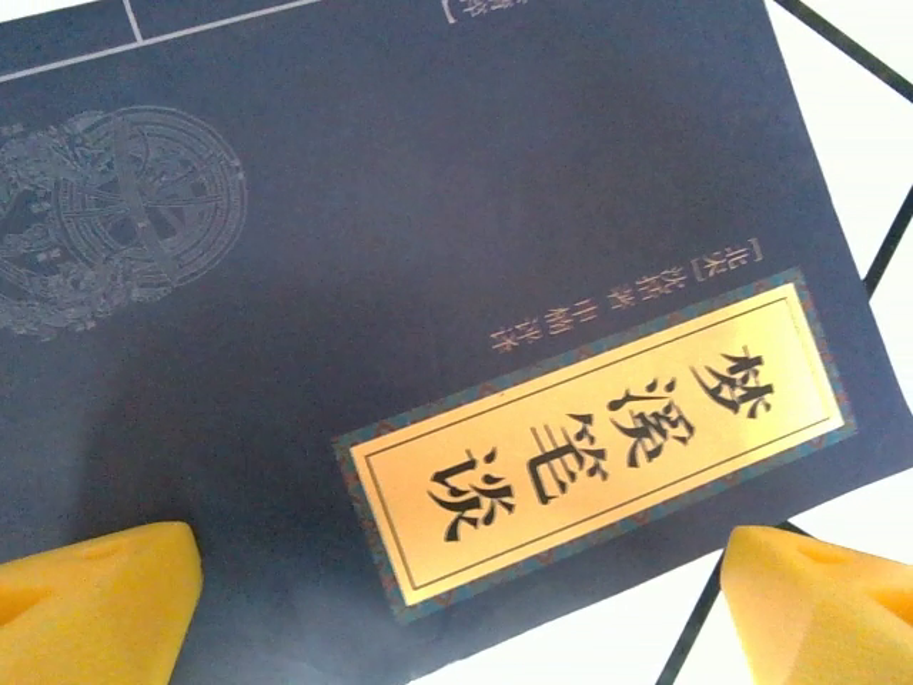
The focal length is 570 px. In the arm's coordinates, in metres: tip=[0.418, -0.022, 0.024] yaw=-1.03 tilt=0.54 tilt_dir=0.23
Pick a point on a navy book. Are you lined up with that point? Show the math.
Navy book: pixel (461, 306)
Spot straight below the gripper: (450, 531)
Offset right in the image ≈ 0.002 m
Offset up in the image ≈ 0.043 m
Image right, in the arm's axes = (cos(yaw), sin(yaw)) = (cos(-1.03), sin(-1.03)) = (0.515, -0.857)
Image up, in the arm's axes = (-sin(yaw), cos(yaw)) = (0.857, 0.515)
Move = offset right × image right + offset up × image up = 0.002 × (0.515, -0.857) + 0.043 × (0.857, 0.515) = (0.038, 0.020) m
Goal = tip + move = (0.418, -0.022) + (0.038, 0.020) = (0.456, -0.002) m
Length of the move = √(0.038² + 0.020²) = 0.043 m
Lined up (within 0.02 m)? 0.043 ≥ 0.02, so no
